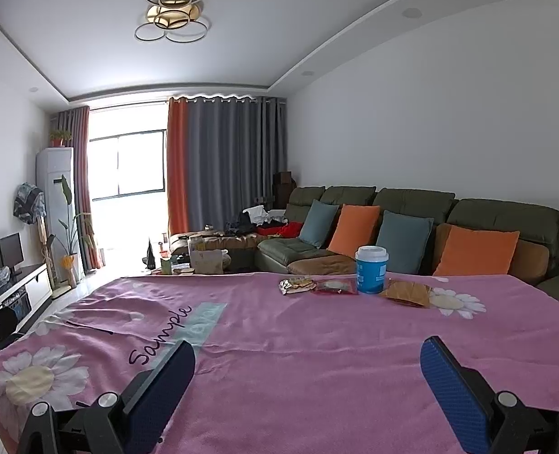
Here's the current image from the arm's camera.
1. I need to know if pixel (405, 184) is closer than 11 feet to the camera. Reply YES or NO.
YES
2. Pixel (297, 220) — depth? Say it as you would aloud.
ten feet
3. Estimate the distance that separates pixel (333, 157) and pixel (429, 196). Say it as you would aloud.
five feet
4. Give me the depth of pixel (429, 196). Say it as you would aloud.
five feet
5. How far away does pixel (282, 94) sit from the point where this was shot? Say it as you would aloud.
thirteen feet
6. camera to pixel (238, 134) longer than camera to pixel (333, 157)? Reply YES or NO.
YES
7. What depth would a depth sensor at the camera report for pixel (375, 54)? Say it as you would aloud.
seven feet
